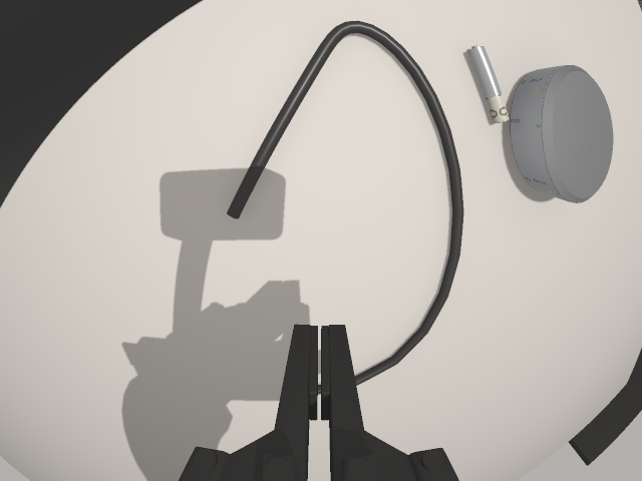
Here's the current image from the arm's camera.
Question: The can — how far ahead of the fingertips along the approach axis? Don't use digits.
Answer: Five centimetres

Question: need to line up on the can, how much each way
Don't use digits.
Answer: Thirteen centimetres right, then eight centimetres up

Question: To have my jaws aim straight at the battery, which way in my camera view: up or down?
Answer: Up

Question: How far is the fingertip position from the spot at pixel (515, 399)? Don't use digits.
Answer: Thirty centimetres

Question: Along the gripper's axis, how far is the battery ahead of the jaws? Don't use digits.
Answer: Eight centimetres

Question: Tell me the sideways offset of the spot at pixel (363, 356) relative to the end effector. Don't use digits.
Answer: Three centimetres right

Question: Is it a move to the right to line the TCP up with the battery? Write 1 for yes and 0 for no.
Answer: 1

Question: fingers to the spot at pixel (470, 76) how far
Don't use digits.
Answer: Fifteen centimetres

